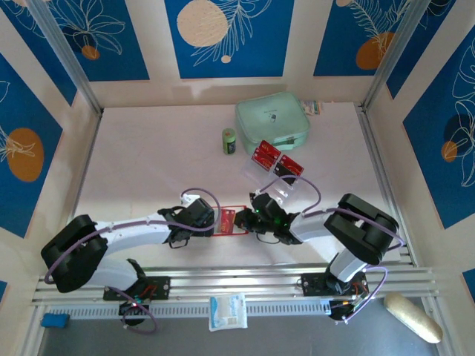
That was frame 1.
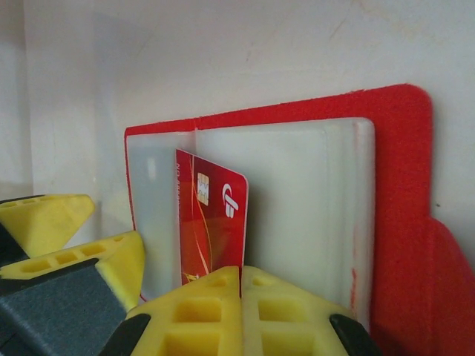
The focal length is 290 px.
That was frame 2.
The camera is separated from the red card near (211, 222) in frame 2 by 11 cm.
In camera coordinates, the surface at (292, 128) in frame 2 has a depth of 9 cm.
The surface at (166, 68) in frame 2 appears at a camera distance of 15 cm.
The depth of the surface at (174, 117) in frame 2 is 15 cm.
